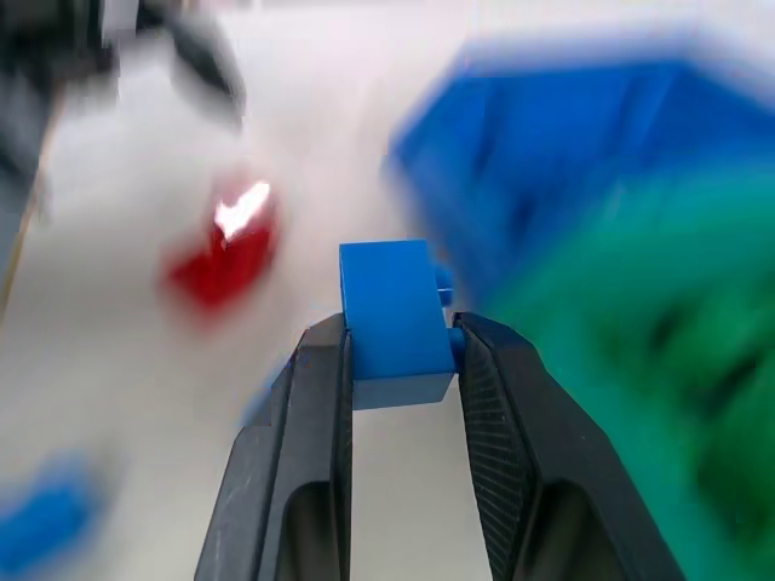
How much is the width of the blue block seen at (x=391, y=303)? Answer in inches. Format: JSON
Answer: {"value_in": 0.8}
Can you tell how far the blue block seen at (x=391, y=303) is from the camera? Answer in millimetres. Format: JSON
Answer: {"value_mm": 98}
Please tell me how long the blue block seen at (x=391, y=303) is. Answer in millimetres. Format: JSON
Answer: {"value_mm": 35}
